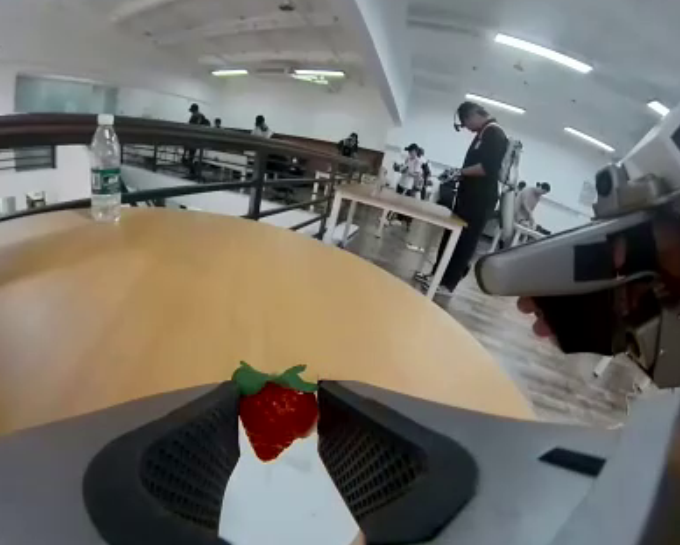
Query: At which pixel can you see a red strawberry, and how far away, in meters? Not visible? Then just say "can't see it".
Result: x=281, y=414, 0.10m
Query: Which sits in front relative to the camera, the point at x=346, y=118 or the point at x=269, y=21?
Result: the point at x=269, y=21
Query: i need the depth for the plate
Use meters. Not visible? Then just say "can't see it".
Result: can't see it
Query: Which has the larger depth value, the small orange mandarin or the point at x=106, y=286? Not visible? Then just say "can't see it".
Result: can't see it
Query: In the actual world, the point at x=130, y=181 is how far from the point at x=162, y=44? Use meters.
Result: I'd say 3.60m.
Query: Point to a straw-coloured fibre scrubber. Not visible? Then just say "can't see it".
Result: can't see it
